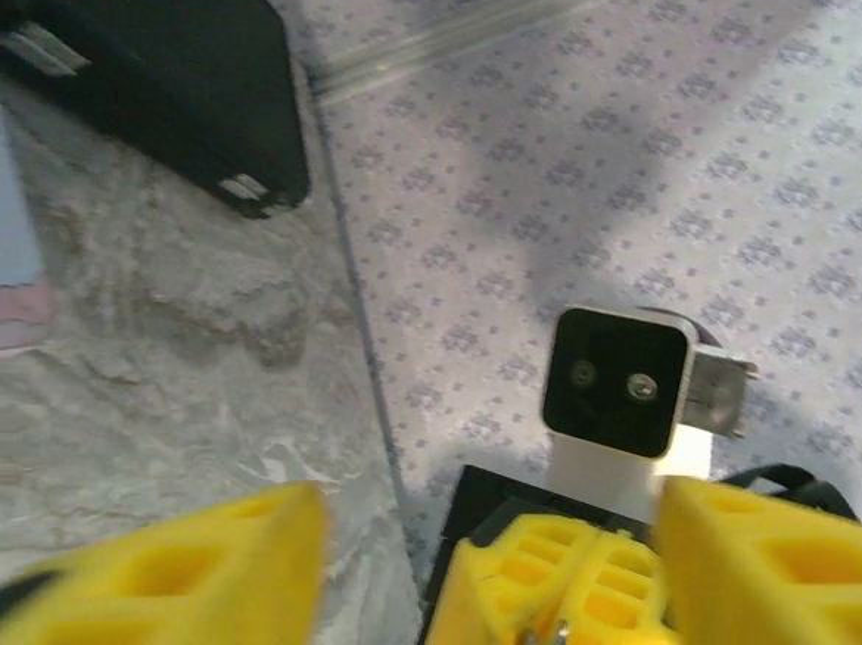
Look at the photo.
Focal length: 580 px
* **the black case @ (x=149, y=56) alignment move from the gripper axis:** Left: 7in; up: 2in.
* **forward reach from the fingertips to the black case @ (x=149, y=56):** 11in.
